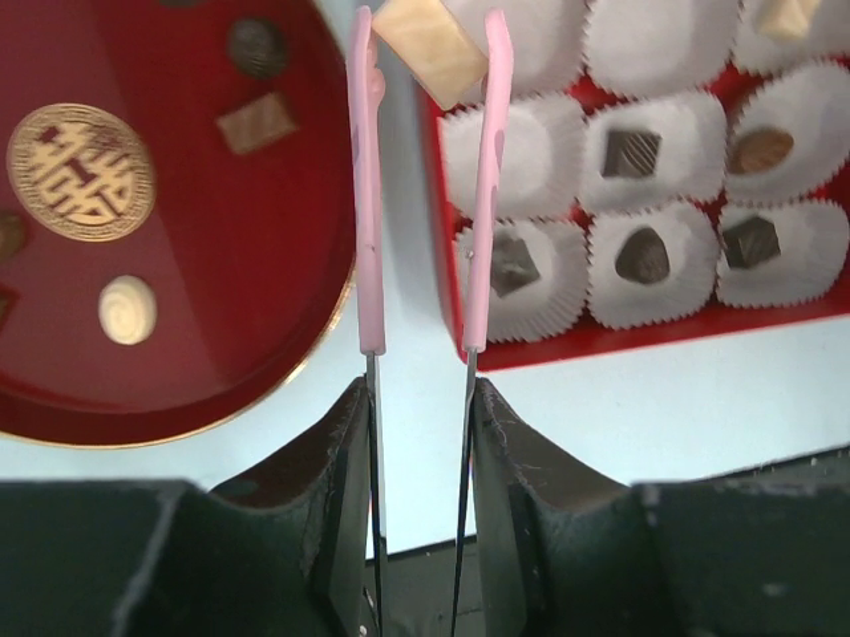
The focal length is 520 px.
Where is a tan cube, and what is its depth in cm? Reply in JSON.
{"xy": [260, 122], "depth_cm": 26.1}
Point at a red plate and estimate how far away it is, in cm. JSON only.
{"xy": [243, 244], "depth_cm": 29.2}
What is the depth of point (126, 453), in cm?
33.0
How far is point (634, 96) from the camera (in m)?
0.275
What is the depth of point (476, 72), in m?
0.145
